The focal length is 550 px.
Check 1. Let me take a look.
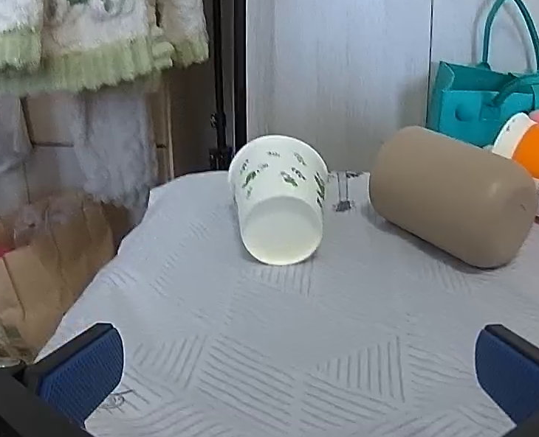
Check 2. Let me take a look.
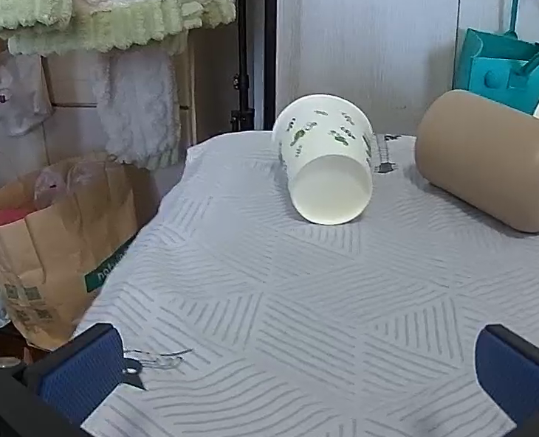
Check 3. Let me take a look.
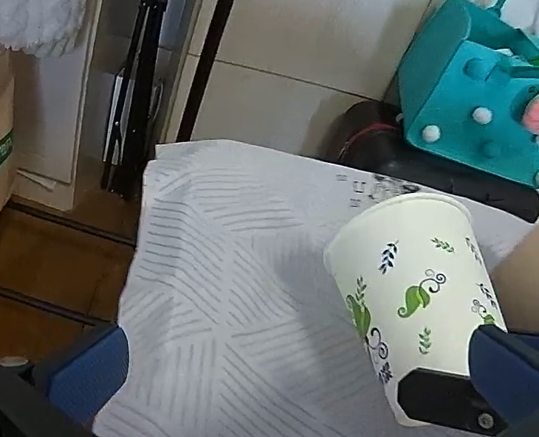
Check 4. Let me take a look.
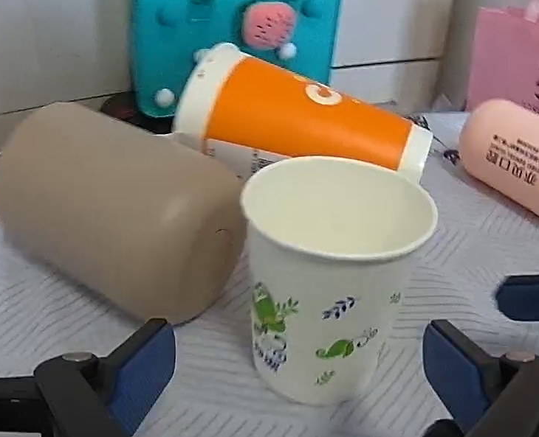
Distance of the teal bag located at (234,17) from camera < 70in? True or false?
True.
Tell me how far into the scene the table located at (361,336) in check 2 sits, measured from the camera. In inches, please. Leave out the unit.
10.0
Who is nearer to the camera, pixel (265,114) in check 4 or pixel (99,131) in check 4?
pixel (99,131) in check 4
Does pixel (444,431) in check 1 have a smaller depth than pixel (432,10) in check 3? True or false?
True.
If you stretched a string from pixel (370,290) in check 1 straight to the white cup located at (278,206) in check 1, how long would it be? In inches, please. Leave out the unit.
3.0
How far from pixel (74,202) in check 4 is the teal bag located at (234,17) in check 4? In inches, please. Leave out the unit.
21.5
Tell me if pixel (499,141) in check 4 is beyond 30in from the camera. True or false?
False.
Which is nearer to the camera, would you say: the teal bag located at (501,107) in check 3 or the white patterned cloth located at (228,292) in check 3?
white patterned cloth
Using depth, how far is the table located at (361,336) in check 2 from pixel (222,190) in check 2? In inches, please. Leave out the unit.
7.1
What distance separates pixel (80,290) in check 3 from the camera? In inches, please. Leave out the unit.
41.4
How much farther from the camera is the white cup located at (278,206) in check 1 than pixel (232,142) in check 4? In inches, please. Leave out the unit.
1.8
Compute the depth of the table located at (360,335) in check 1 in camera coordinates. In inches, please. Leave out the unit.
11.3
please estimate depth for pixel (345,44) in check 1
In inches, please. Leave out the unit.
38.1
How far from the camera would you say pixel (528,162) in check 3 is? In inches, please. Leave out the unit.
31.8
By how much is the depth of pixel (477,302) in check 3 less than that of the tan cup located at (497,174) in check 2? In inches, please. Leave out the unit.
5.0
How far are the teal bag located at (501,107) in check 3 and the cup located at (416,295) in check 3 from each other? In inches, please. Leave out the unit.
24.5
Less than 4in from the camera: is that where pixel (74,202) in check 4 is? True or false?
False.
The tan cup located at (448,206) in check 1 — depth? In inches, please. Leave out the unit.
13.5
